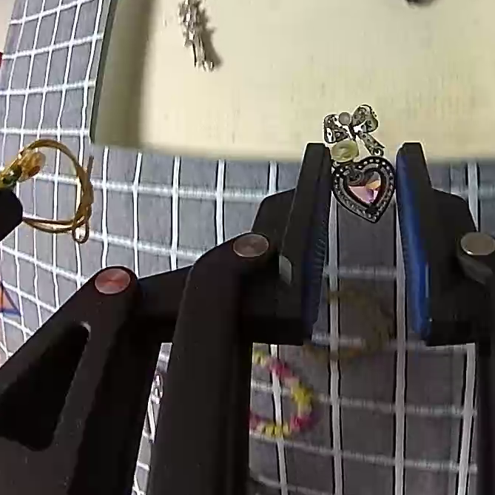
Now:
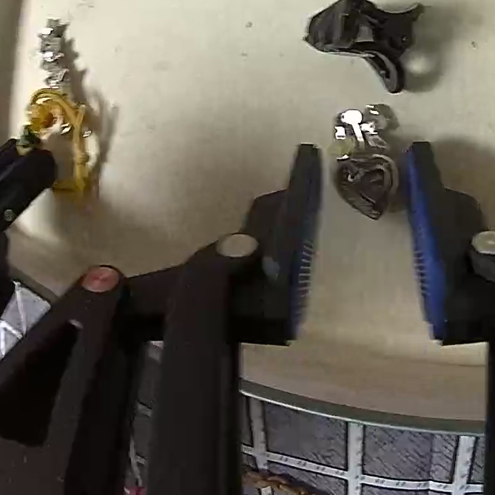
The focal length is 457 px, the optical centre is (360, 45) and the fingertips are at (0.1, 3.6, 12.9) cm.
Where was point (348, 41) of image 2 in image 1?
out of view
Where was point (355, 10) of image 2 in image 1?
out of view
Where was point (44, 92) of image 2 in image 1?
[188, 42]
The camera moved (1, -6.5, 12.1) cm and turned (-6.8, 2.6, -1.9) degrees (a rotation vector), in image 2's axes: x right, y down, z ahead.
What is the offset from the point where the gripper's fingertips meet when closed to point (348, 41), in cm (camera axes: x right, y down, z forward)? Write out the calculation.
In image 1: out of view, so can't triangulate
Estimated depth ≈ 12.2 cm
Right of the camera = (x - centre x) × depth / focal length = (348 - 360) × 12.2 / 457 = -0.3 cm
Down from the camera = (y - centre y) × depth / focal length = (41 - 45) × 12.2 / 457 = -0.1 cm
Offset = (right, down, depth) - fingertips = (-0.3, -0.1, 12.2) - (0.1, 3.6, 12.9) = (-0.4, -3.7, -0.7) cm
Between the fingers? no
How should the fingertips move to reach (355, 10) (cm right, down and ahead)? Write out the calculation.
In image 1: out of view, so can't triangulate
Estimated depth ≈ 12.1 cm
Right of the camera = (x - centre x) × depth / focal length = (355 - 360) × 12.1 / 457 = -0.1 cm
Down from the camera = (y - centre y) × depth / focal length = (10 - 45) × 12.1 / 457 = -0.9 cm
Offset = (right, down, depth) - fingertips = (-0.1, -0.9, 12.1) - (0.1, 3.6, 12.9) = (-0.2, -4.5, -0.8) cm
Between the fingers? no
